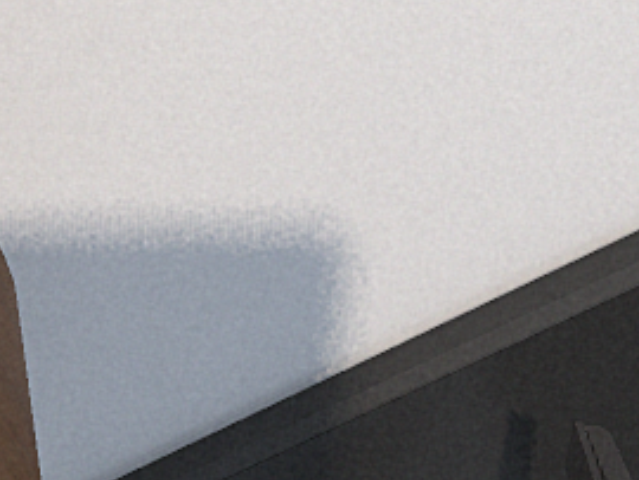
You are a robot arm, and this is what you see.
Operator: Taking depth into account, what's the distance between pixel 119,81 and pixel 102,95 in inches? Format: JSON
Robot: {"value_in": 0.1}
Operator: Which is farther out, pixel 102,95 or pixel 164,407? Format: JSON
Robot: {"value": "pixel 164,407"}
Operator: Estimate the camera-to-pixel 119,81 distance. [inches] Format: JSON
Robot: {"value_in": 6.2}
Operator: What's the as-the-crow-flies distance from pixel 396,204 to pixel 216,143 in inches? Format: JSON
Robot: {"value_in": 0.9}
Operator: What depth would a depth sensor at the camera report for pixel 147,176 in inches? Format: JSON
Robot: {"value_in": 6.5}
